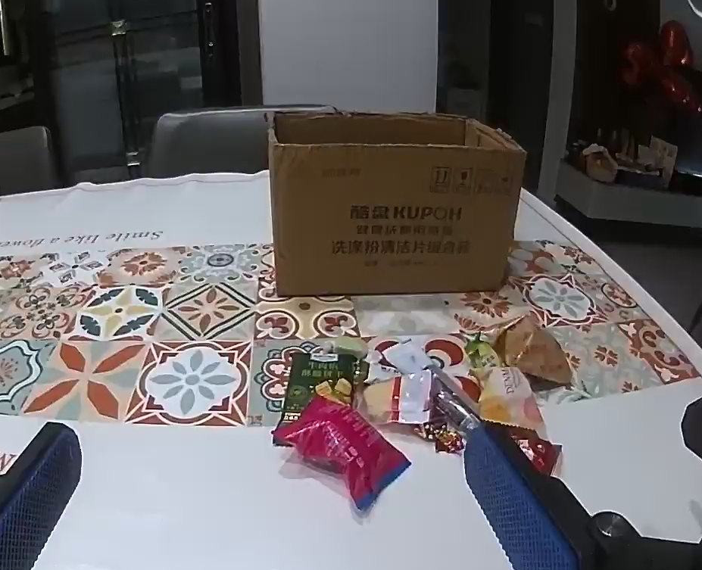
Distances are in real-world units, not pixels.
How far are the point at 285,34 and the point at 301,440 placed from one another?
1407mm

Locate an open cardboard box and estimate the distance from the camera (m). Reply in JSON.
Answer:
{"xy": [394, 207], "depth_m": 0.406}

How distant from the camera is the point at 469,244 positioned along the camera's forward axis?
0.44 meters

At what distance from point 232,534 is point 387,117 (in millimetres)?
442

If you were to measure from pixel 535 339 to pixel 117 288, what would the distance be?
40.6 cm

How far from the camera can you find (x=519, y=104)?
301.6cm

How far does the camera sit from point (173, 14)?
132.3 centimetres

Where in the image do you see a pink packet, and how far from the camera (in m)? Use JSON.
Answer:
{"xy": [343, 446], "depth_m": 0.255}

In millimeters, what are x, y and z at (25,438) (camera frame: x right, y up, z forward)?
(-230, -113, 262)

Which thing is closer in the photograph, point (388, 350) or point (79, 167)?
point (388, 350)

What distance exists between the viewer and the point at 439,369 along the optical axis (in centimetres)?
33.5

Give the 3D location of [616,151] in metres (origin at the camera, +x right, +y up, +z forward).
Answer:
(1.580, 0.765, 2.335)

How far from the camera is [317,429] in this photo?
262 millimetres

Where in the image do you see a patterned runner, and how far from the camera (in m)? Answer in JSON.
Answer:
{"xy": [50, 340], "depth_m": 0.359}

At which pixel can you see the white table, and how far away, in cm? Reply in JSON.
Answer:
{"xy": [201, 537], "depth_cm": 22.6}

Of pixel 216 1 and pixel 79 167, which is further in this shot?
pixel 79 167

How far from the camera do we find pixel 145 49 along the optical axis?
136.9cm

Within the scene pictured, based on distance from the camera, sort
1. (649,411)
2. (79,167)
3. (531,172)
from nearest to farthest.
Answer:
(649,411) → (79,167) → (531,172)

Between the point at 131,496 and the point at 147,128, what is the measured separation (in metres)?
1.58

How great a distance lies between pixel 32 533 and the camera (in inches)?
2.58

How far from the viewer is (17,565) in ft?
0.19
